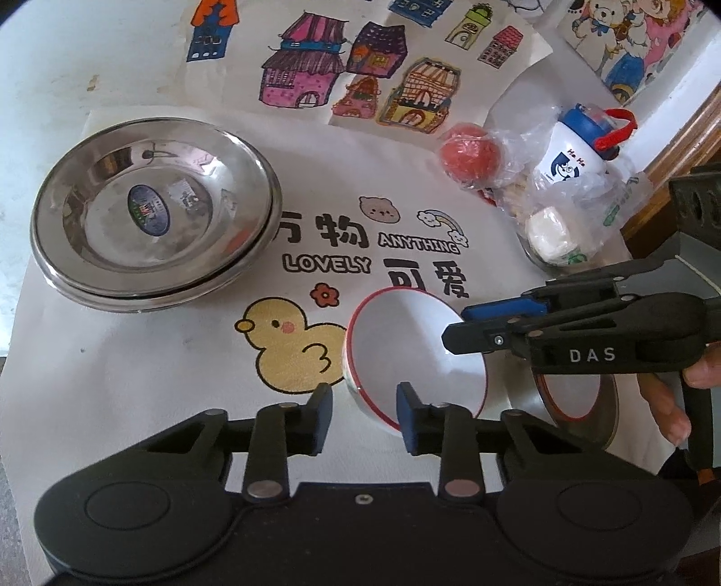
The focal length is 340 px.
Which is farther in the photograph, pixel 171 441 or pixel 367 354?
pixel 367 354

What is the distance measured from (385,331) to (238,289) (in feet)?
0.297

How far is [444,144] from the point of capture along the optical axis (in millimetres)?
357

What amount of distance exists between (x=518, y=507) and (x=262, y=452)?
0.188 feet

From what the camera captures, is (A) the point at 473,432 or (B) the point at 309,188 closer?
(A) the point at 473,432

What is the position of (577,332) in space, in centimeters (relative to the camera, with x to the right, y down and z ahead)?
(9.2, 0.9, 12.3)

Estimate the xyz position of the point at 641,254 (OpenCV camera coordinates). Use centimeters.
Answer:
(63.8, -12.9, 57.1)

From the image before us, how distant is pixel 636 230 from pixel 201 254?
68.3 centimetres

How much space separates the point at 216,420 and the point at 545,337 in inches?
5.23

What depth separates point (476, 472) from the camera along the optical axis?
2.48 inches

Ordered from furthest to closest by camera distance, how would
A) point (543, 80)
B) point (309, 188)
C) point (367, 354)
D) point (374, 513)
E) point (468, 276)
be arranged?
point (543, 80) > point (468, 276) > point (309, 188) > point (367, 354) > point (374, 513)

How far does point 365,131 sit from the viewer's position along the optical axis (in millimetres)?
351

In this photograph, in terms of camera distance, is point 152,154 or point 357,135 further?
point 357,135

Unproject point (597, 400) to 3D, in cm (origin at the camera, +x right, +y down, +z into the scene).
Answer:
(18.9, 7.3, 21.7)

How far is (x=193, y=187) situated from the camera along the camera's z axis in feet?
0.659

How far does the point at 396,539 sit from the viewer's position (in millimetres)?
46

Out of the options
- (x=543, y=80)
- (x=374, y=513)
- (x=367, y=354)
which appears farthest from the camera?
(x=543, y=80)

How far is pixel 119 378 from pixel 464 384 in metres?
0.187

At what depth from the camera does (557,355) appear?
0.428 feet

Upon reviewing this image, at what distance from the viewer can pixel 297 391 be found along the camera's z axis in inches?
6.94

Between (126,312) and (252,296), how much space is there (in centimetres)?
7.9

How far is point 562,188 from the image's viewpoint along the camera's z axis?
331 millimetres

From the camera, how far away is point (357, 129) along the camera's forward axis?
0.346 m
